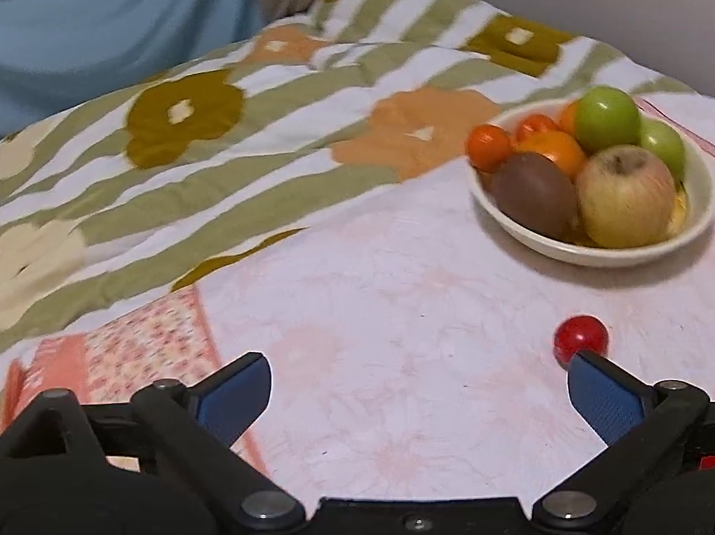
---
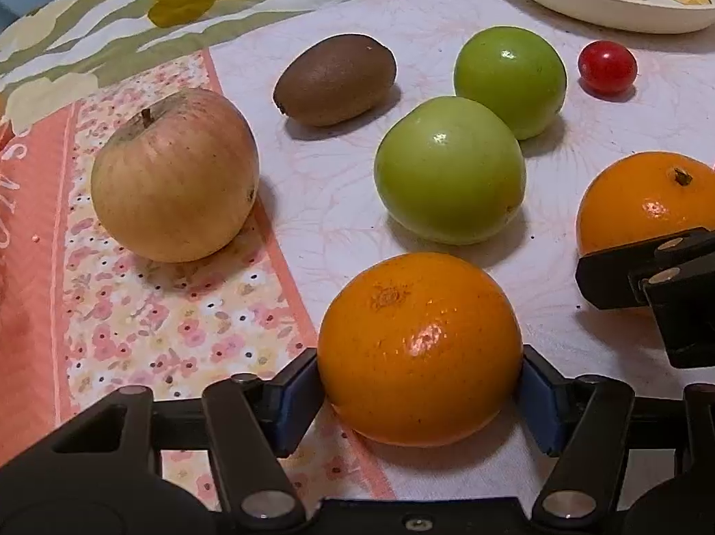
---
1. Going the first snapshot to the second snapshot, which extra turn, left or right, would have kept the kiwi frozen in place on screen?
left
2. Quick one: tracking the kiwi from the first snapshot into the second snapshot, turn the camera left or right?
left
